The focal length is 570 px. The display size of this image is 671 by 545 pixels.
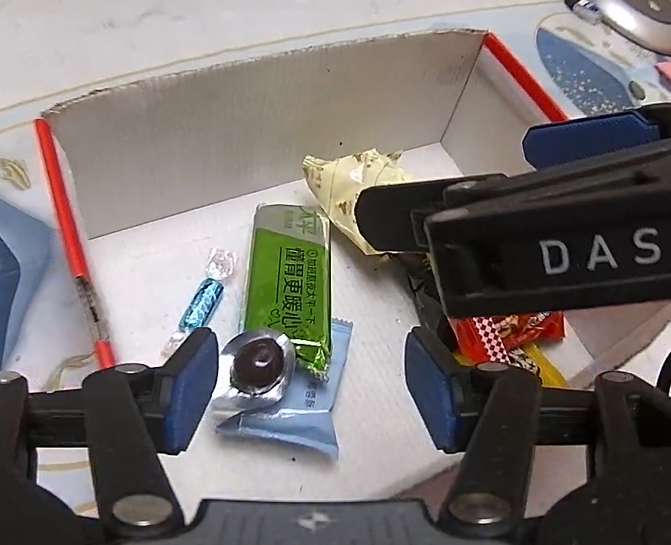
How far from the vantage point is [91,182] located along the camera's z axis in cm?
28.8

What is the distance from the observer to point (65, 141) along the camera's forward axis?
0.840 ft

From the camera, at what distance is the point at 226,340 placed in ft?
1.02

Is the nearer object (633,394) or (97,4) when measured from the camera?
(633,394)

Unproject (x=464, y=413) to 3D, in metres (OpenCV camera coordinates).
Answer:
(0.023, 0.025, 0.099)

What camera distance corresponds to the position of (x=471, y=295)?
98mm

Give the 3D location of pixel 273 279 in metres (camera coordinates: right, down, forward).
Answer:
(-0.033, 0.004, 0.307)

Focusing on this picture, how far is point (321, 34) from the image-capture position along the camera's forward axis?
47.4 cm

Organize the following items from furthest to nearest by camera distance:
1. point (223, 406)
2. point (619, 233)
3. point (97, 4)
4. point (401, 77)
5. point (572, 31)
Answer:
1. point (572, 31)
2. point (97, 4)
3. point (401, 77)
4. point (223, 406)
5. point (619, 233)

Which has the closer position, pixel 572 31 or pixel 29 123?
pixel 29 123

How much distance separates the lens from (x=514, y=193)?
0.339 feet

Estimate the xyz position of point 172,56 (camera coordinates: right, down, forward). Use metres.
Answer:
(-0.131, -0.171, 0.425)

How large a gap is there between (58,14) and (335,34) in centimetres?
25.1

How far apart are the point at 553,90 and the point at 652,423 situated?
487mm

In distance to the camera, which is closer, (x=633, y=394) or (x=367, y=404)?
(x=633, y=394)

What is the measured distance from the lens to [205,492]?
270mm

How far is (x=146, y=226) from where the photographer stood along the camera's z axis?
33.9 cm

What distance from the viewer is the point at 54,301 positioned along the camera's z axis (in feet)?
1.00

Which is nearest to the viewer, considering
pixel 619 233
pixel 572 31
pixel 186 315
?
pixel 619 233

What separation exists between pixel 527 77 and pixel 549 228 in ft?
0.89

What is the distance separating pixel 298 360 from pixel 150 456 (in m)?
0.21

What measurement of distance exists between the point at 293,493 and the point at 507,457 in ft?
0.75

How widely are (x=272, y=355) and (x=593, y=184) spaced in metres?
0.20
